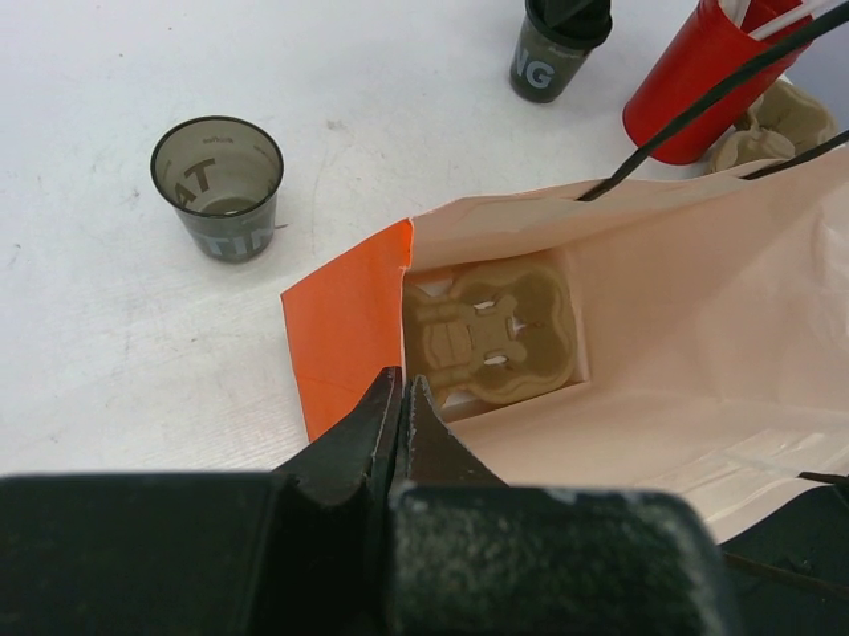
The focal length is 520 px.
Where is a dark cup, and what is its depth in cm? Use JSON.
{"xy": [549, 56], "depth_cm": 51.4}
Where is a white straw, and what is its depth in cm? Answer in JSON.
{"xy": [776, 23], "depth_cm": 49.0}
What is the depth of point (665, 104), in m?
0.54
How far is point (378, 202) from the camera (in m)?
0.49
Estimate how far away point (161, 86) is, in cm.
48.9
